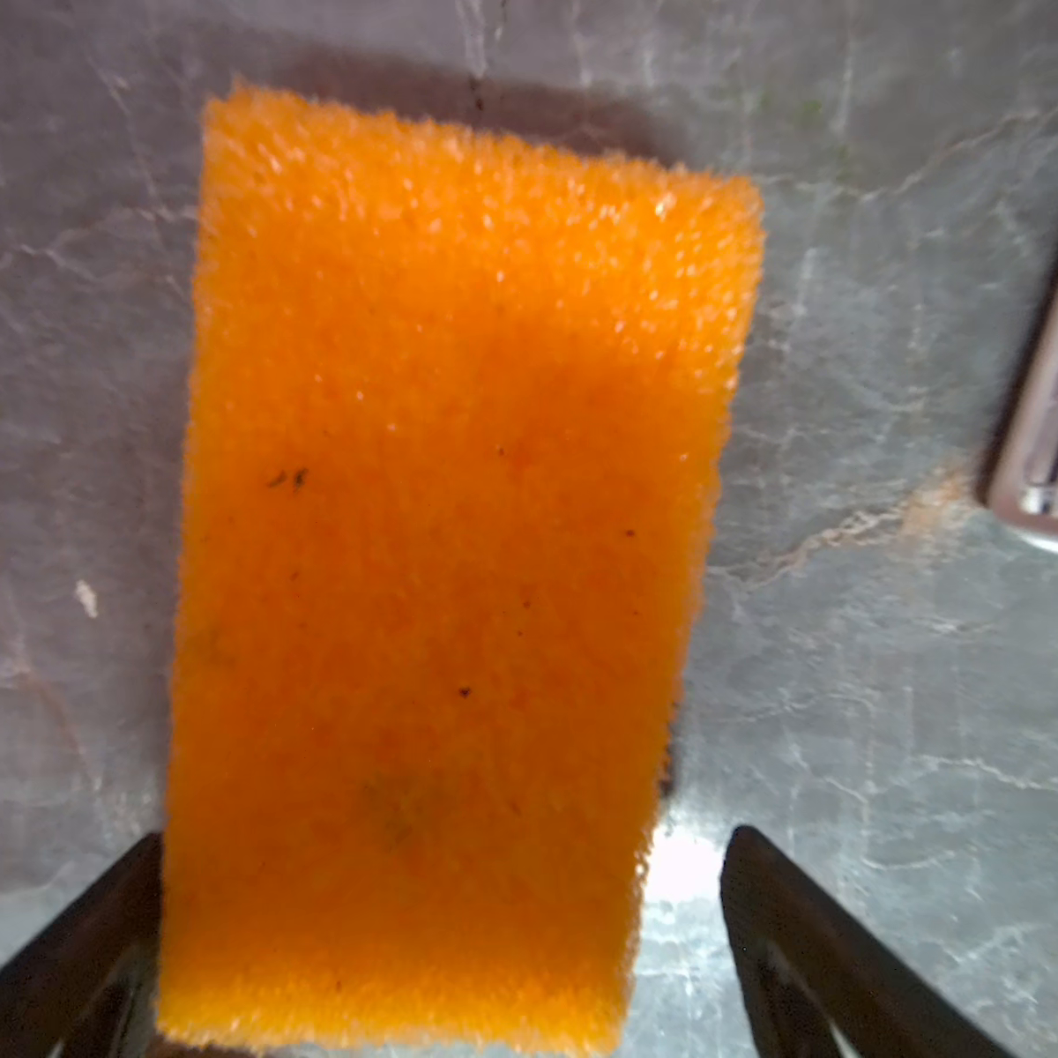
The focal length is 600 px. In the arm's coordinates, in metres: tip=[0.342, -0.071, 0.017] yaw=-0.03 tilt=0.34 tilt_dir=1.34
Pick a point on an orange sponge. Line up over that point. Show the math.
Orange sponge: pixel (475, 306)
Going straight down, the gripper lands at: (443, 870)
Gap right in the picture: about 0.003 m
Gap up in the picture: about 0.077 m
Picture right, in the arm's axes = (cos(yaw), sin(yaw)) = (cos(-0.03), sin(-0.03)) = (1.000, -0.030)
Picture up, in the arm's axes = (-sin(yaw), cos(yaw)) = (0.030, 1.000)
Move = gap right * picture right + gap up * picture up = 0.003 * (1.000, -0.030) + 0.077 * (0.030, 1.000) = (0.005, 0.077) m
New position = tip + move = (0.342, -0.071) + (0.005, 0.077) = (0.347, 0.006) m
Distance to move = sqrt(0.005^2 + 0.077^2) = 0.077 m
Lined up before the move (within 0.02 m)? 0.077 >= 0.02, so no
